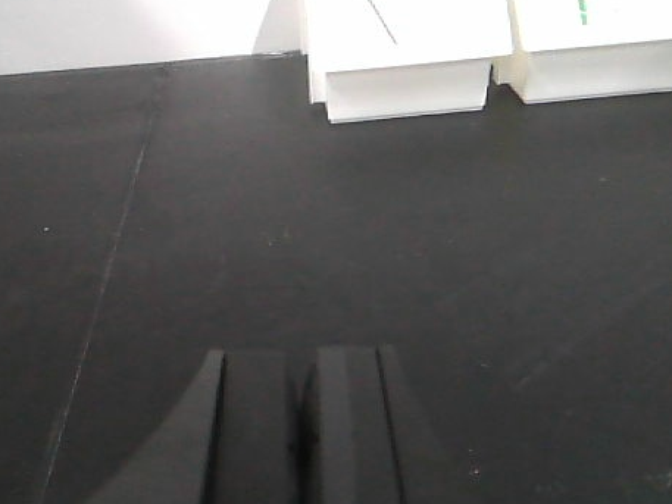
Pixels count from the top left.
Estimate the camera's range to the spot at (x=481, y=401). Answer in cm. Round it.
34 centimeters
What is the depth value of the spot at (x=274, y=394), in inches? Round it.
4 inches
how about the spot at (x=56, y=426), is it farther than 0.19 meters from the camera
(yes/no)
yes
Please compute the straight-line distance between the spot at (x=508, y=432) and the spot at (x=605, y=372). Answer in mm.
62 millimeters
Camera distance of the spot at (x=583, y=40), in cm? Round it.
56 centimeters
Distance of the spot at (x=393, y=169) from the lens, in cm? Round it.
52 centimeters
